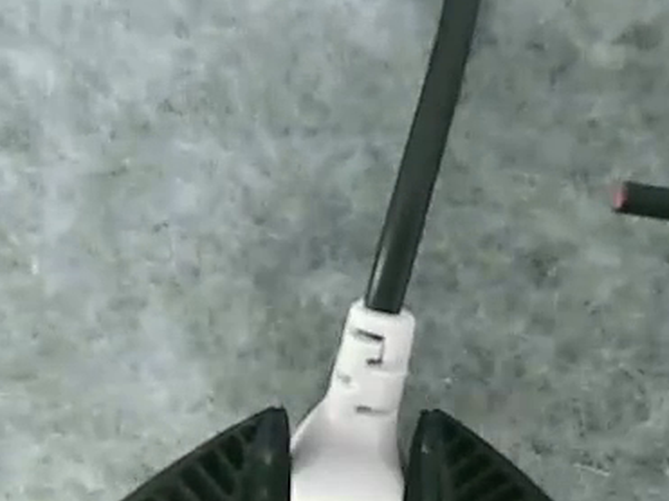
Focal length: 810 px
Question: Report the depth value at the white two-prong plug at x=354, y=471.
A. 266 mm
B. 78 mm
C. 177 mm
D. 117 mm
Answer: D

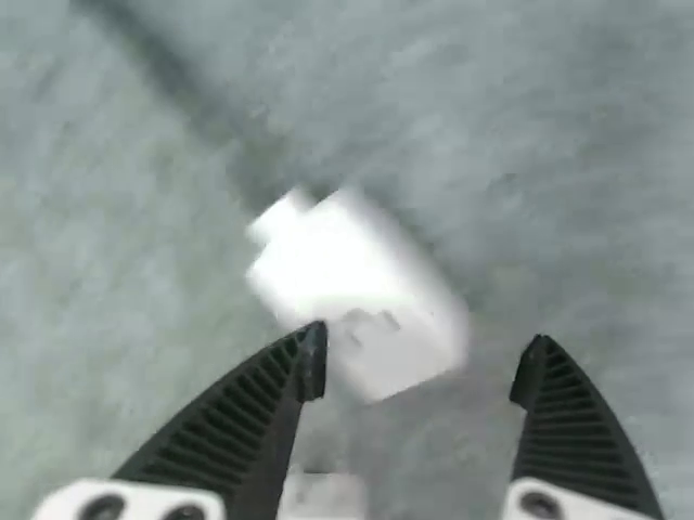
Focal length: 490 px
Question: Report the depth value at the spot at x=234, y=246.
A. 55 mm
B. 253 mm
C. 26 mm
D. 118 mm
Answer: D

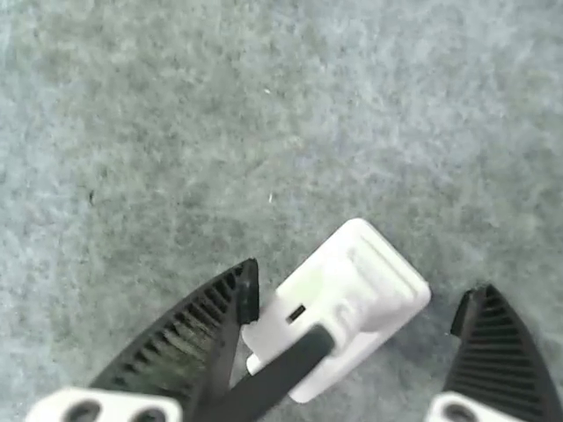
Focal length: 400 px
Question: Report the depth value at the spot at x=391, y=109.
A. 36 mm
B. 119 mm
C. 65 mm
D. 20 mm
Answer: B

